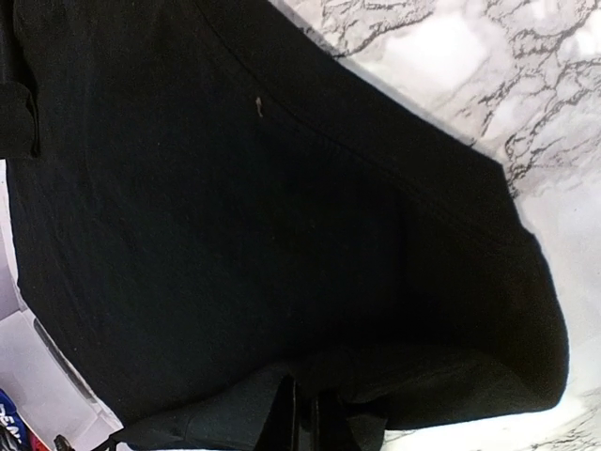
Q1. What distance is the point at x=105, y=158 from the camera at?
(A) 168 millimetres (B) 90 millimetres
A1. A

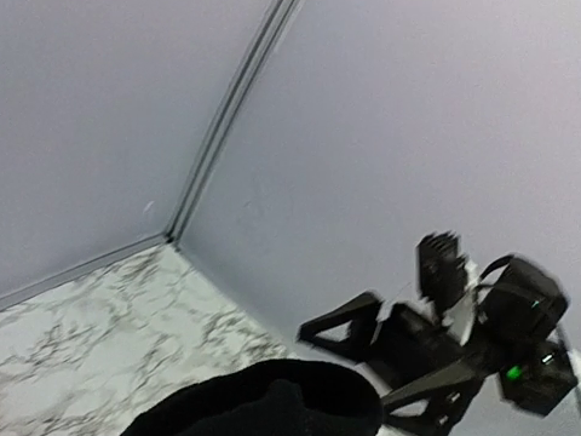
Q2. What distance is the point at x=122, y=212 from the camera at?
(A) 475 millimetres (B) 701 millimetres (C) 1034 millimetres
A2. B

